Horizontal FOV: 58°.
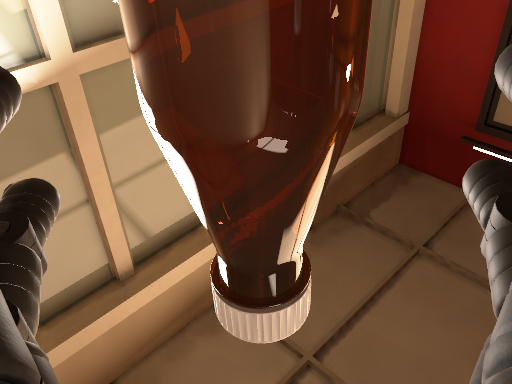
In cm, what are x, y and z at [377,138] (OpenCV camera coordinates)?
(86.3, -38.0, 330.8)

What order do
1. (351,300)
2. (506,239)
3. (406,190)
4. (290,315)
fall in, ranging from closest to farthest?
(506,239) < (290,315) < (351,300) < (406,190)

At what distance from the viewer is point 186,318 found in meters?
2.829

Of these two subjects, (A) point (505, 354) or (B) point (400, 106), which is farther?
(B) point (400, 106)

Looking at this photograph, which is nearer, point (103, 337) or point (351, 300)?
point (103, 337)

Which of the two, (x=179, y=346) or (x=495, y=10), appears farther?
(x=495, y=10)

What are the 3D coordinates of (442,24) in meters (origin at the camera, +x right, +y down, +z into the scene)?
(1.339, -1.203, 3.345)

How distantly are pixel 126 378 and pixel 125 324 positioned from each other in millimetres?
354

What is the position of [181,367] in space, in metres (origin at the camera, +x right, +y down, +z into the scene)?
(-0.419, 0.987, 2.619)

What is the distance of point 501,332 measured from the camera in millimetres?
55

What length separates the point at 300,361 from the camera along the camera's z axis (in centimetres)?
256.1

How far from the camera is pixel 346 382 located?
250.4 cm

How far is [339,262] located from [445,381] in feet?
3.287

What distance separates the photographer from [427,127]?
3.810 m

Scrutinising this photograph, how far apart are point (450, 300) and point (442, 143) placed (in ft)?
4.615

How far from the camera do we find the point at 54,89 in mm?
1687

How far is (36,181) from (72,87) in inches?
66.55

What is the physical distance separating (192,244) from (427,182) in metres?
2.346

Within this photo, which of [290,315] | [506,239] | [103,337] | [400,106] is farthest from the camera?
[400,106]

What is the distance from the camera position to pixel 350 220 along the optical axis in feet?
11.722

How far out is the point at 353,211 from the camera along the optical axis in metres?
3.580

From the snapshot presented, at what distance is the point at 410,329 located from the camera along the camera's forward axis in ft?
9.044

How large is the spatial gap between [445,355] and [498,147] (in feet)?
5.100
